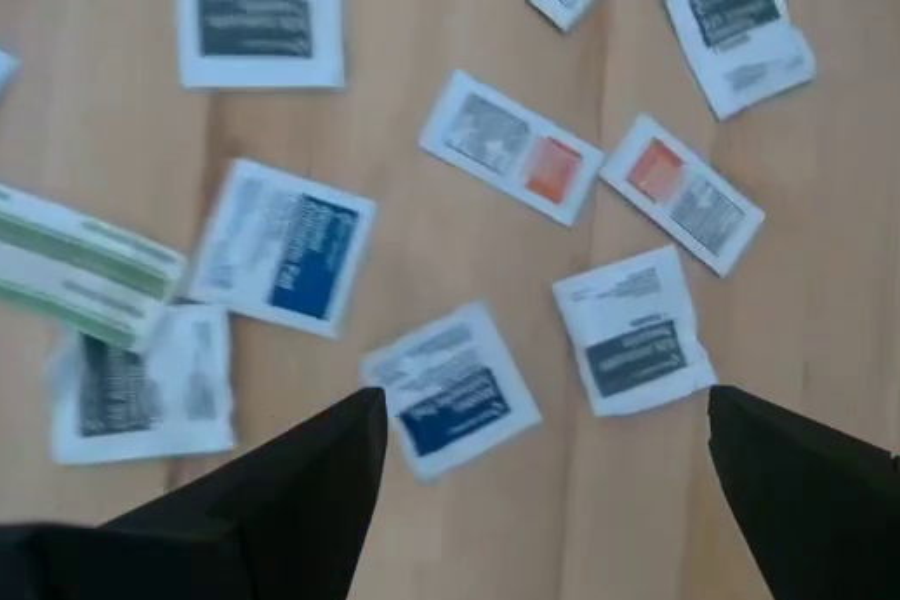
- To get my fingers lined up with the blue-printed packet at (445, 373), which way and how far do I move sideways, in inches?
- left 1.2 in
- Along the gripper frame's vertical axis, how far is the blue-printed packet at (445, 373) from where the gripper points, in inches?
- down 1.2 in
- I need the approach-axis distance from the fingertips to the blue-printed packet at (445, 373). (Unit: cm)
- 8.3 cm
